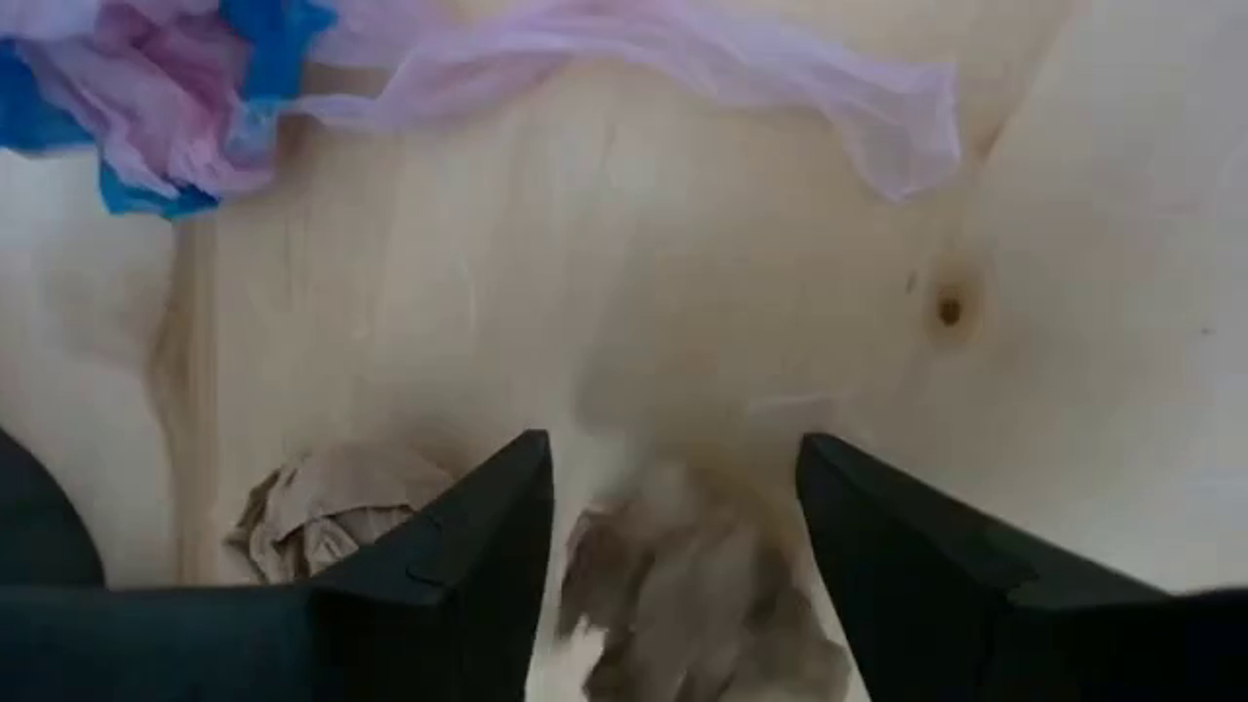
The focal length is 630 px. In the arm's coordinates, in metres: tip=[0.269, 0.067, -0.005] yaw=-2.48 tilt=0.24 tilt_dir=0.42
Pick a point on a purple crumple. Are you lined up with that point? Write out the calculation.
Purple crumple: at (135, 78)
Spot straight below the gripper: (689, 460)
Error right in the image ≈ -0.093 m
Error up in the image ≈ 0.065 m
Image right, in the arm's axes = (cos(yaw), sin(yaw)) = (cos(-2.48), sin(-2.48)) = (-0.789, -0.614)
Image up, in the arm's axes = (-sin(yaw), cos(yaw)) = (0.614, -0.789)
Move = error right · image right + error up · image up = -0.093 · (-0.789, -0.614) + 0.065 · (0.614, -0.789) = (0.113, 0.006) m
New position = tip + move = (0.269, 0.067) + (0.113, 0.006) = (0.382, 0.073) m
Distance to move = √(0.113² + 0.006²) = 0.113 m
Lined up (within 0.02 m)? 0.113 ≥ 0.02, so no
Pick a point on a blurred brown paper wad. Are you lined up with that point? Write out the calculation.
Blurred brown paper wad: at (681, 584)
Spot straight below the gripper: (689, 460)
Error right in the image ≈ 0.000 m
Error up in the image ≈ -0.023 m
Image right, in the arm's axes = (cos(yaw), sin(yaw)) = (cos(-2.48), sin(-2.48)) = (-0.789, -0.614)
Image up, in the arm's axes = (-sin(yaw), cos(yaw)) = (0.614, -0.789)
Move = error right · image right + error up · image up = 0.000 · (-0.789, -0.614) + (-0.023) · (0.614, -0.789) = (-0.014, 0.018) m
New position = tip + move = (0.269, 0.067) + (-0.014, 0.018) = (0.255, 0.085) m
Distance to move = √((-0.014)² + 0.018²) = 0.023 m
Lined up (within 0.02 m)? 0.023 ≥ 0.02, so no
